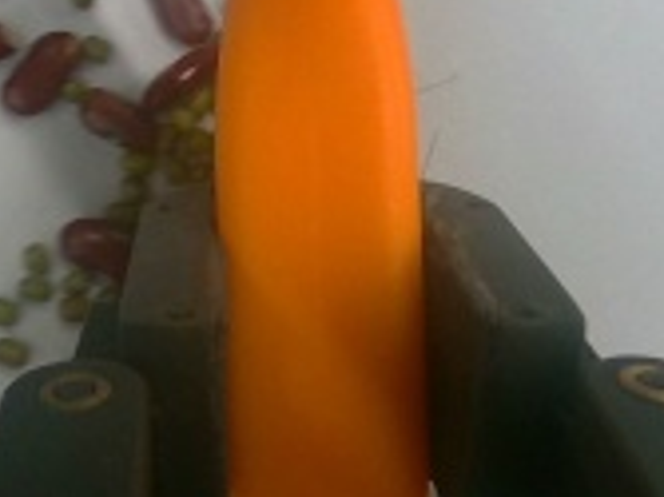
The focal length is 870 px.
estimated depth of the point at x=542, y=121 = 175 millimetres.
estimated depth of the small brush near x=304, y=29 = 79 millimetres.
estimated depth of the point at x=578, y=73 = 179 millimetres.
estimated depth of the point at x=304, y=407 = 80 millimetres.
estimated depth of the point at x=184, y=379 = 69 millimetres.
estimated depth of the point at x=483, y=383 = 72 millimetres.
